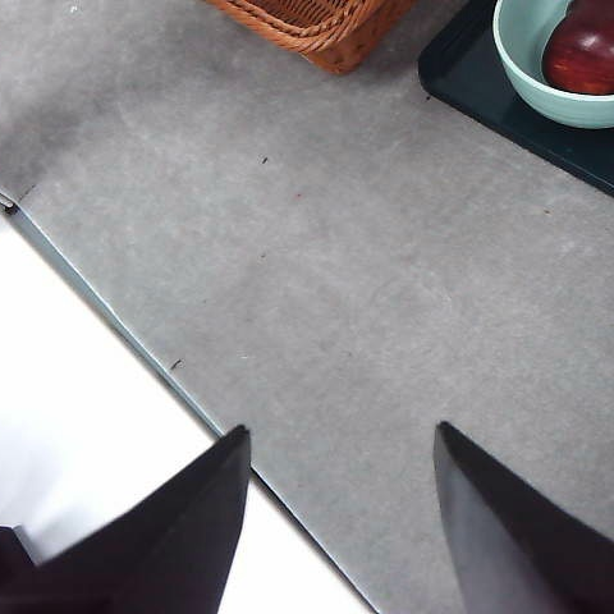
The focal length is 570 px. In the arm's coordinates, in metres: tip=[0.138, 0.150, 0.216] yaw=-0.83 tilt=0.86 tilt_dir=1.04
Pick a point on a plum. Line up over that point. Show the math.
Plum: pixel (606, 45)
Spot straight below the gripper: (463, 523)
Error right in the image ≈ 0.103 m
Error up in the image ≈ 0.233 m
Image right, in the arm's axes = (cos(yaw), sin(yaw)) = (cos(-0.83), sin(-0.83)) = (0.675, -0.738)
Image up, in the arm's axes = (-sin(yaw), cos(yaw)) = (0.738, 0.675)
Move = error right × image right + error up × image up = 0.103 × (0.675, -0.738) + 0.233 × (0.738, 0.675) = (0.241, 0.081) m
New position = tip + move = (0.138, 0.150) + (0.241, 0.081) = (0.379, 0.231) m
Distance to move = √(0.241² + 0.081²) = 0.254 m
Lined up before the move (within 0.02 m)? 0.254 ≥ 0.02, so no
